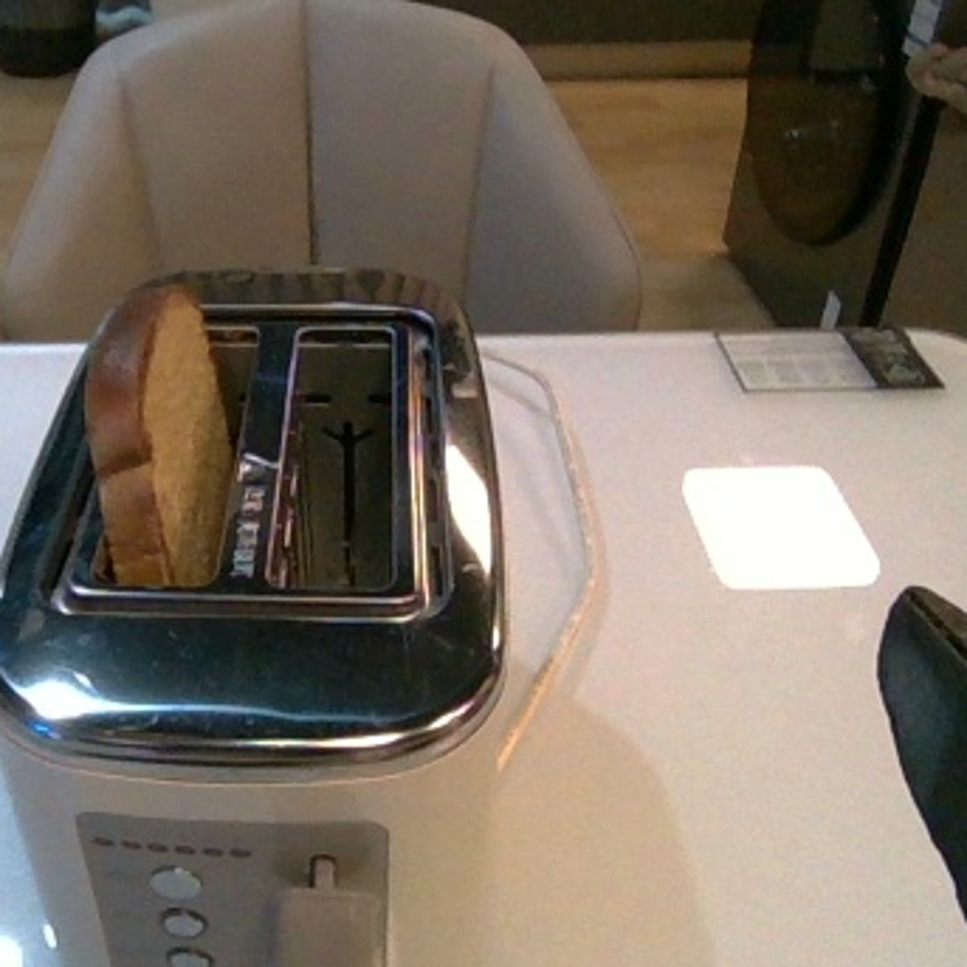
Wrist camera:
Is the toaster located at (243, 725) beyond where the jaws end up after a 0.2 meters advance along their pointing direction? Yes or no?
no
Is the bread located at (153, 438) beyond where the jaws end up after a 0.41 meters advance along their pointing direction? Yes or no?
no
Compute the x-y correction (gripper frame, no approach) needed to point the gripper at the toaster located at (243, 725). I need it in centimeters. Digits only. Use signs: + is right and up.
[-2.9, -14.9]
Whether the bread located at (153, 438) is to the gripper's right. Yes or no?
no
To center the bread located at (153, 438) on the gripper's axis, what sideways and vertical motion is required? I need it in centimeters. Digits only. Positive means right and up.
[-6.0, -11.9]
